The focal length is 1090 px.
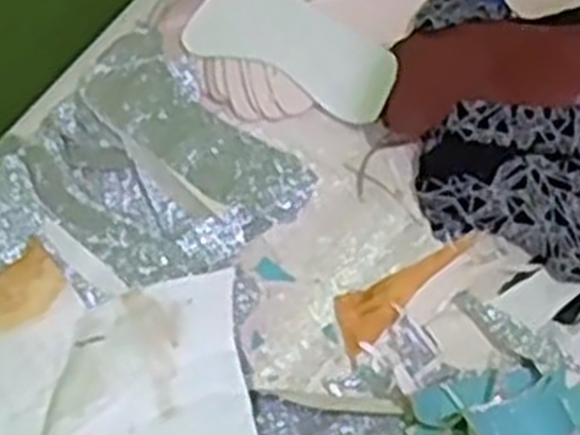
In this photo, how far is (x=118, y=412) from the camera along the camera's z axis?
2.170ft

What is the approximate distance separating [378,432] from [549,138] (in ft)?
0.777

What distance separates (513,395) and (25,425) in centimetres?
30.3

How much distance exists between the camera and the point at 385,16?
0.778 metres

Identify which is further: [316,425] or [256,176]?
[256,176]

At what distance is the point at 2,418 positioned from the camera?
680 mm

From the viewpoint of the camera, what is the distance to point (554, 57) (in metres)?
0.766

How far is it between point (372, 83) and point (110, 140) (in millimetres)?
188

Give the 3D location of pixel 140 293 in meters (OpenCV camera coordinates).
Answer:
(-0.096, 0.049, 0.708)

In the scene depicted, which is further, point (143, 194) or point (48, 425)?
point (143, 194)

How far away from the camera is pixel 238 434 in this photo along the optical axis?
64.5cm

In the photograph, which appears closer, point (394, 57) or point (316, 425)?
point (316, 425)

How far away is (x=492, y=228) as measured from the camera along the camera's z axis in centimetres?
74.0

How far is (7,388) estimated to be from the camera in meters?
0.689

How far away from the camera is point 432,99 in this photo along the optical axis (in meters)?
0.761

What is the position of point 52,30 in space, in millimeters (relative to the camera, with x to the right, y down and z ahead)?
(-274, -215, 1279)

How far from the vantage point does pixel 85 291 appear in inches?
27.99

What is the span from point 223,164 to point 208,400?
0.180 m

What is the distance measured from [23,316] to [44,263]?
0.122 feet

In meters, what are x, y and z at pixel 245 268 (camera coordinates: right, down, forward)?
(-0.030, 0.035, 0.738)

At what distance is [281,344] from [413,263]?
10.5 cm
